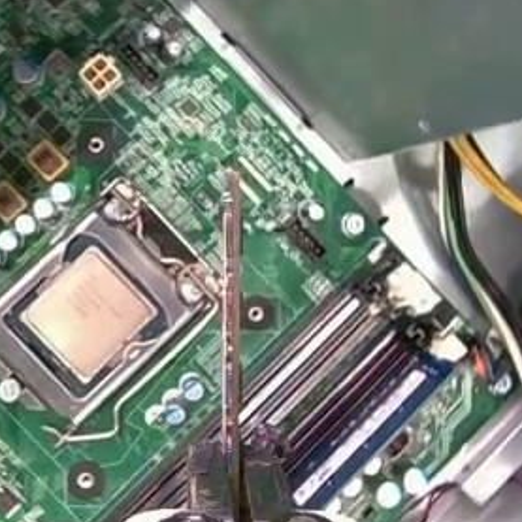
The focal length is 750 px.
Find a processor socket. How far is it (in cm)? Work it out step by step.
Location: (100, 304)
Edges: (26, 381), (176, 233)
Size in the image = √((176 - 26)² + (381 - 233)²) = 211 px
Actual size ≈ 6.6 cm
Depth = focal length × actual size / size in the image = 750 × 6.6 / 211 = 23.5 cm
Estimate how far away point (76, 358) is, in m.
0.232
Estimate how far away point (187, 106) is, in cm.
24.5
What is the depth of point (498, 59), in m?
0.134
